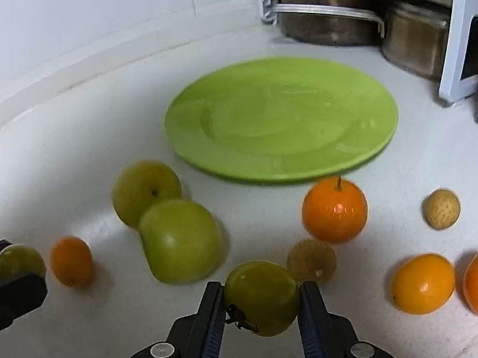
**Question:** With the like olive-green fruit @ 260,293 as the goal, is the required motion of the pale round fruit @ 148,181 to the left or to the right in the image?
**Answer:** right

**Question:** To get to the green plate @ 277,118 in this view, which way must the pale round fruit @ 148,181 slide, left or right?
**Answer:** right

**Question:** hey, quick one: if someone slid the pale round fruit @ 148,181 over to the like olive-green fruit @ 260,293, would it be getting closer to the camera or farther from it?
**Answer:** closer

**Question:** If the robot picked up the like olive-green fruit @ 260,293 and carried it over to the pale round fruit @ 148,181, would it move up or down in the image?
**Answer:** up

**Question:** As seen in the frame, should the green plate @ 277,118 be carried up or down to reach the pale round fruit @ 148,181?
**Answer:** down

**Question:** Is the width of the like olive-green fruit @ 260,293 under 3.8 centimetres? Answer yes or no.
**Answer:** Yes

